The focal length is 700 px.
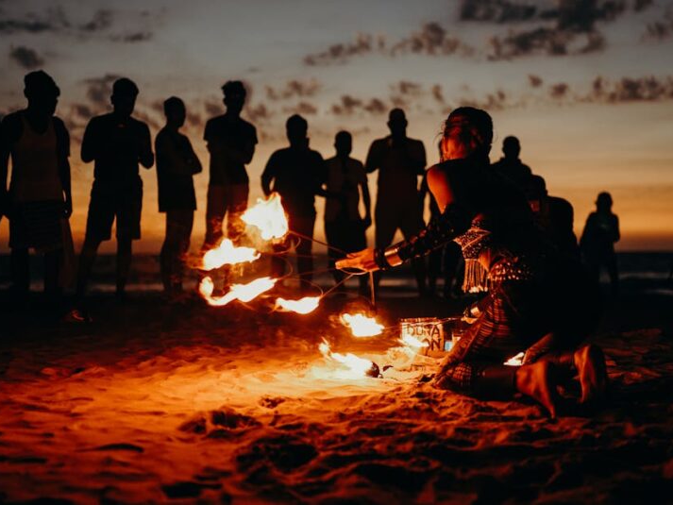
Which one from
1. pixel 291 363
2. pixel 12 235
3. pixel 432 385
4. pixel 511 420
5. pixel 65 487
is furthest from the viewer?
pixel 12 235

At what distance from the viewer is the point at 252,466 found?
3139 millimetres

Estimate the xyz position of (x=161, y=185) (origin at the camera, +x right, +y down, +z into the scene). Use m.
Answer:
(-2.12, -0.82, 8.64)

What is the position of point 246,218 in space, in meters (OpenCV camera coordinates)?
(-0.65, -0.25, 5.14)

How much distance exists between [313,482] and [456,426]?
992mm

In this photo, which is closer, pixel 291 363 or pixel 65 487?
pixel 65 487

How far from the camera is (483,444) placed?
11.0 feet

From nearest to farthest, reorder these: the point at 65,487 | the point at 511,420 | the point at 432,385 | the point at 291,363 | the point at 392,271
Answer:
the point at 65,487, the point at 511,420, the point at 432,385, the point at 291,363, the point at 392,271

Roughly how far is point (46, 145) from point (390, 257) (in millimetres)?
4877

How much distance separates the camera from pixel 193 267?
5.44m

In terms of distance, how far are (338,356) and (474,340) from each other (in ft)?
3.92

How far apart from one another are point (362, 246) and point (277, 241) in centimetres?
475

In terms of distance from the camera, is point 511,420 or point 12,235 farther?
point 12,235

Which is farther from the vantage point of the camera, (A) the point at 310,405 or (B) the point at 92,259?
(B) the point at 92,259

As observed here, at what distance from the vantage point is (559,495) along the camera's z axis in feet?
9.04

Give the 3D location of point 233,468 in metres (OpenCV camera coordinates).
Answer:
(-0.46, 0.96, 3.14)

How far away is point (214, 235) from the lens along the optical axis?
28.9ft

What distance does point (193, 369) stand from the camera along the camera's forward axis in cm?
534

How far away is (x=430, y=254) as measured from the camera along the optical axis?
34.2ft

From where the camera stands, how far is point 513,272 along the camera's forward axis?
4066 mm

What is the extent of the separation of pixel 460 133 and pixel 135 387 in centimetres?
269

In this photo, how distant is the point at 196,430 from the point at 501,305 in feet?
6.05

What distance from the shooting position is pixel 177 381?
492 cm
